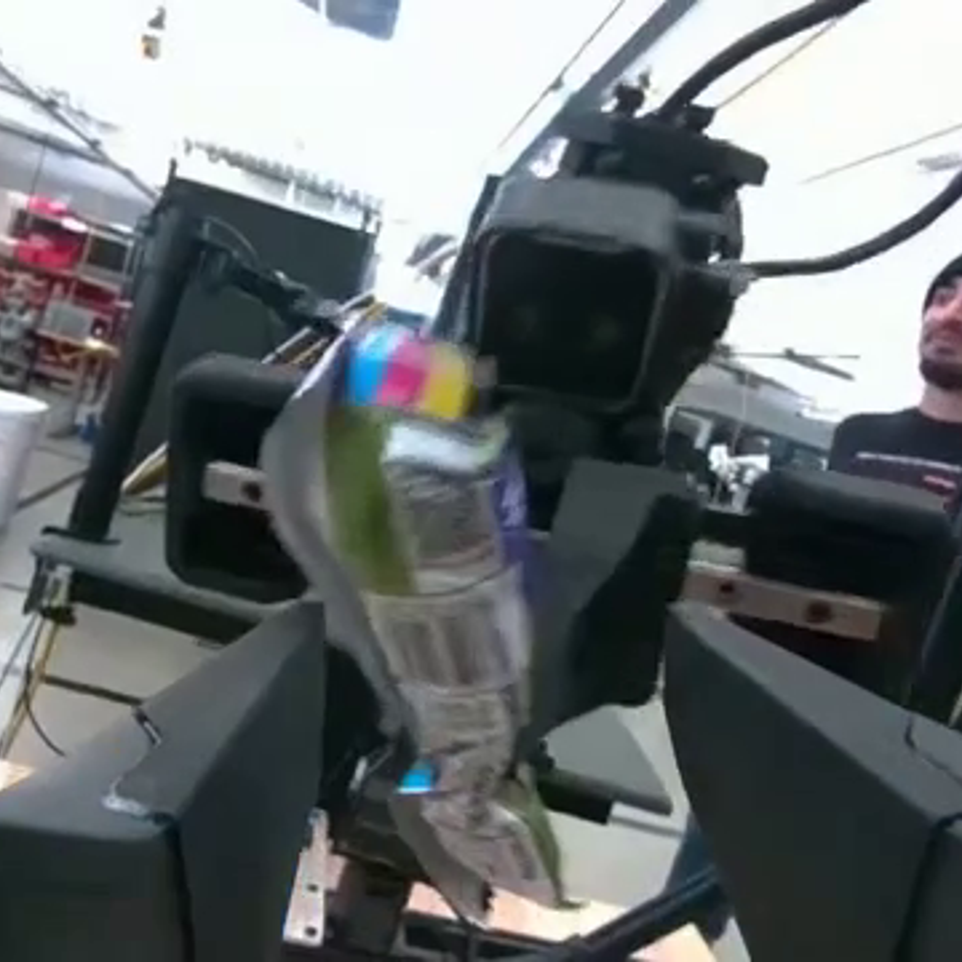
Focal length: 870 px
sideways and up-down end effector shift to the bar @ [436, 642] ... 0.7 centimeters left and 0.7 centimeters down
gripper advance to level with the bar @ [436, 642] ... 1.2 centimeters
